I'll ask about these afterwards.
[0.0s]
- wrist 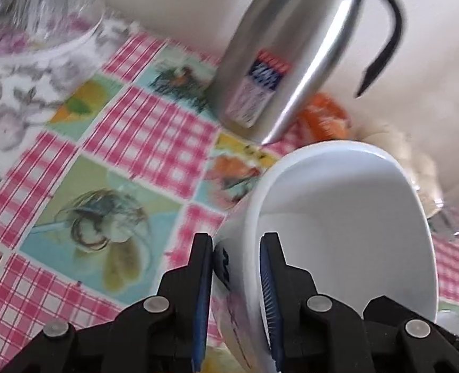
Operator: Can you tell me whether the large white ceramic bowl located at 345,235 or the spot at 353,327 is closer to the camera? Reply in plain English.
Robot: Comparing how far the large white ceramic bowl located at 345,235 and the spot at 353,327 are from the camera, the nearer is the spot at 353,327.
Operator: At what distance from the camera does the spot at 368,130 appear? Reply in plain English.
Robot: Relative to the camera, the spot at 368,130 sits at a depth of 18.0 inches.
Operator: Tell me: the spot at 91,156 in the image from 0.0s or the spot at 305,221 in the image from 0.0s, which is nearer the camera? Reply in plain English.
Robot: Checking the spot at 91,156 in the image from 0.0s against the spot at 305,221 in the image from 0.0s, the one with less depth is the spot at 305,221 in the image from 0.0s.
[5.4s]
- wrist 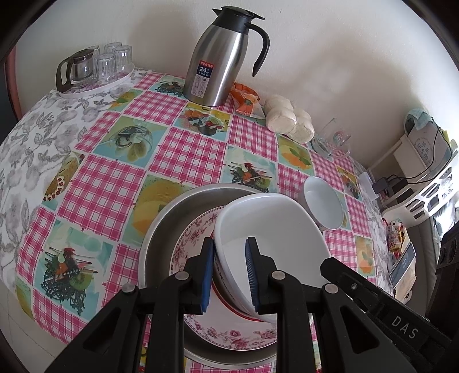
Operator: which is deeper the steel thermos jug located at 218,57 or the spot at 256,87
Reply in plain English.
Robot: Between the steel thermos jug located at 218,57 and the spot at 256,87, the greater distance from the camera belongs to the spot at 256,87.
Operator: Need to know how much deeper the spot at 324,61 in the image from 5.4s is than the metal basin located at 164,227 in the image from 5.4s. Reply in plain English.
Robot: From the camera, the spot at 324,61 in the image from 5.4s is more distant than the metal basin located at 164,227 in the image from 5.4s by 7.3 inches.
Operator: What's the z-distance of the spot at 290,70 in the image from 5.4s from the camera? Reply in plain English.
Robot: The distance between the camera and the spot at 290,70 in the image from 5.4s comes out to 16.9 inches.
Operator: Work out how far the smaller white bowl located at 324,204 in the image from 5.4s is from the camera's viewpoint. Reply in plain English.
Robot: The picture puts the smaller white bowl located at 324,204 in the image from 5.4s at a depth of 13.0 inches.
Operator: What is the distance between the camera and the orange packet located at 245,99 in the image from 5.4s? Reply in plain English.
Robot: The scene depth at the orange packet located at 245,99 in the image from 5.4s is 16.1 inches.
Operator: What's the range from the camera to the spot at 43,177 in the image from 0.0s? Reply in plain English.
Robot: The spot at 43,177 in the image from 0.0s lies at roughly 10.5 inches from the camera.
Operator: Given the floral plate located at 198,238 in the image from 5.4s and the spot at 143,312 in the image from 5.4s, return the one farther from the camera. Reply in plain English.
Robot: Of the two, the floral plate located at 198,238 in the image from 5.4s and the spot at 143,312 in the image from 5.4s, the farther is the floral plate located at 198,238 in the image from 5.4s.
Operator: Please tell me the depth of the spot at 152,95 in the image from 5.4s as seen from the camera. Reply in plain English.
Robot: Seen from the camera, the spot at 152,95 in the image from 5.4s lies at a depth of 14.4 inches.
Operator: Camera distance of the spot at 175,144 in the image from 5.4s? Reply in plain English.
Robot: The range from the camera to the spot at 175,144 in the image from 5.4s is 12.3 inches.
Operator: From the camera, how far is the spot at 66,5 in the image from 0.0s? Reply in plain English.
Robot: The distance between the lens and the spot at 66,5 in the image from 0.0s is 13.4 inches.
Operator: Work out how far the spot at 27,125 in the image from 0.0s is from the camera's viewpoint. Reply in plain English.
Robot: The spot at 27,125 in the image from 0.0s has a depth from the camera of 11.3 inches.
